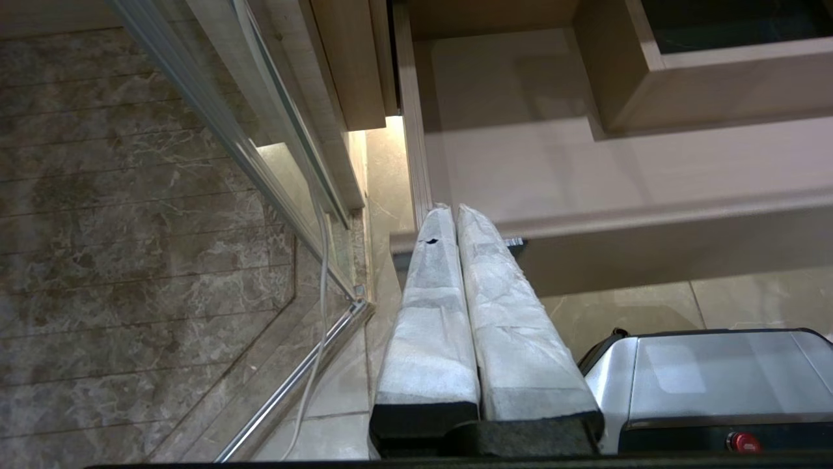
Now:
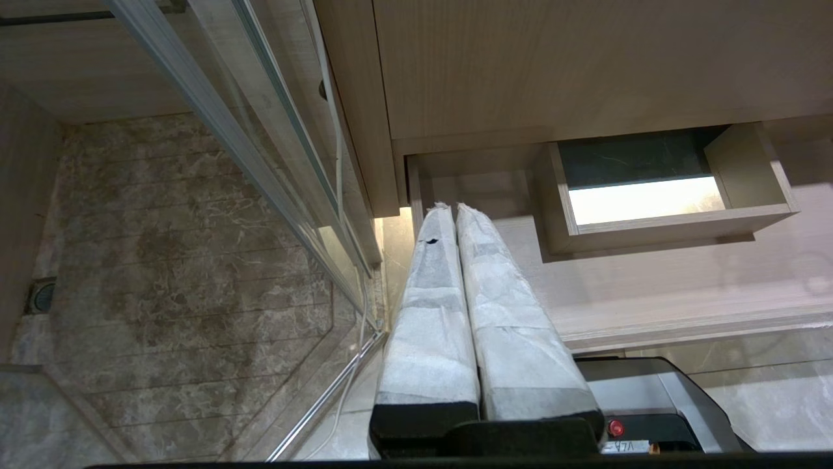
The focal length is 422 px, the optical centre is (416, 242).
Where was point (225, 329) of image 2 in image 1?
[145, 301]
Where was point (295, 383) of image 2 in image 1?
[239, 376]
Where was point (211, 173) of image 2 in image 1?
[140, 99]
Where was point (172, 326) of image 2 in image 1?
[72, 298]
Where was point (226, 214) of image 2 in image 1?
[157, 150]
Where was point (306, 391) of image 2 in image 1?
[253, 386]
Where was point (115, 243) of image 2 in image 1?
[3, 189]
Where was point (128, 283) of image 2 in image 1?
[16, 240]
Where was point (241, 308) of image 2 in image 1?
[168, 272]
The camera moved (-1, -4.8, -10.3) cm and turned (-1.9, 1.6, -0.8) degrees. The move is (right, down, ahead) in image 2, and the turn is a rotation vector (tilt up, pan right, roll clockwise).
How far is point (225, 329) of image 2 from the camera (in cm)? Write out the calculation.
Same point in image 1: (145, 301)
Lens distortion: small
Without the rotation = (145, 301) rotated by (1.9, -1.6, 0.8) degrees = (128, 284)
Parallax in x = 128 - 225 = -97 px
Pixels from centre = 128 - 416 = -288 px
Depth = (focal length * move right - pixels from centre * move ahead) / parallax = (422 * (-1) - (-288) * (-10.3)) / (-97) = (-422 - 2966.4) / (-97) = -3388.4 / (-97) = 34.9 cm
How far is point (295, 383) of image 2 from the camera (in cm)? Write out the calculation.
Same point in image 1: (239, 376)
Lens distortion: small
Without the rotation = (239, 376) rotated by (1.9, -1.6, 0.8) degrees = (225, 360)
Parallax in x = 225 - 295 = -70 px
Pixels from centre = 225 - 416 = -191 px
Depth = (focal length * move right - pixels from centre * move ahead) / parallax = (422 * (-1) - (-191) * (-10.3)) / (-70) = (-422 - 1967.3) / (-70) = -2389.3 / (-70) = 34.1 cm
